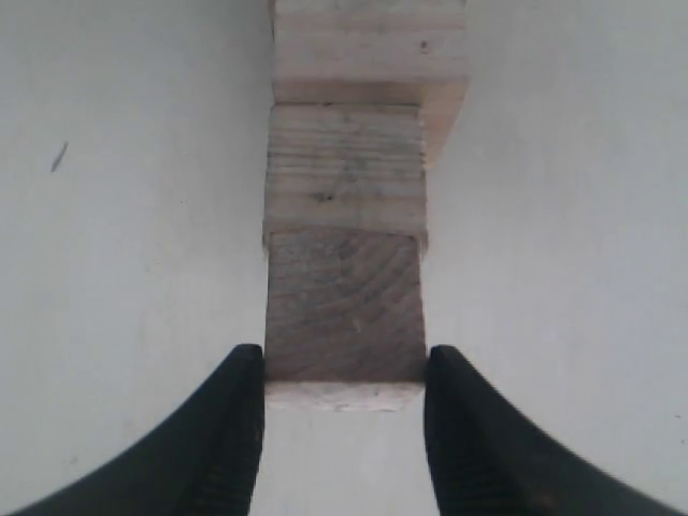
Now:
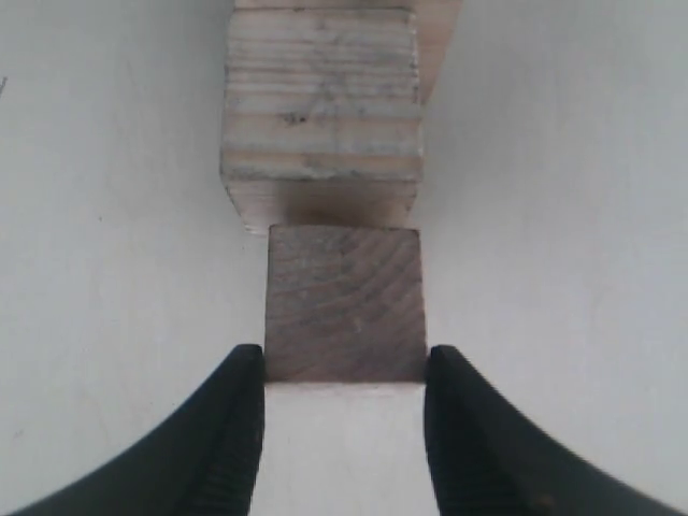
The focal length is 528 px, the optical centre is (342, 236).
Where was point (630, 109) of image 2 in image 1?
[600, 174]
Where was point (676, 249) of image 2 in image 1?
[639, 297]
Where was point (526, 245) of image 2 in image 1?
[511, 292]
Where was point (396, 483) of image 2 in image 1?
[399, 498]
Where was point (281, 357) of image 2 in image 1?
moved
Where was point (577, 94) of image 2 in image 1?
[555, 161]
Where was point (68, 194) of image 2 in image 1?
[118, 242]
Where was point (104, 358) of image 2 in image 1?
[148, 386]
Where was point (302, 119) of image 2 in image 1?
[329, 198]
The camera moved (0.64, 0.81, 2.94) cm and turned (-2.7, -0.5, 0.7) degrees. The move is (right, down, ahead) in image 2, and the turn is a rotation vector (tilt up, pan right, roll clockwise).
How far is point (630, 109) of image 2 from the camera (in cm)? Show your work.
Match in image 1: (600, 174)
Lens distortion: small
With the camera's turn undone = (600, 174) rotated by (2.7, 0.5, -0.7) degrees = (607, 145)
Parallax in y = 145 - 109 = 36 px
Pixels from centre = 145 - 236 = -91 px
Depth = (focal length · move down - pixels from centre · move ahead) / parallax = (528 · 0.81 - (-91) · 2.94) / 36 = (427.68 - (-267.54)) / 36 = 695.22 / 36 = 19.3 cm
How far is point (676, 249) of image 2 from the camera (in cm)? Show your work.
Match in image 1: (639, 297)
Lens distortion: small
With the camera's turn undone = (639, 297) rotated by (2.7, 0.5, -0.7) degrees = (644, 268)
Parallax in x = 644 - 676 = -32 px
Pixels from centre = 644 - 342 = 302 px
Depth = (focal length · move right - pixels from centre · move ahead) / parallax = (528 · 0.64 - 302 · 2.94) / (-32) = (337.92 - 887.88) / (-32) = -549.96 / (-32) = 17.2 cm
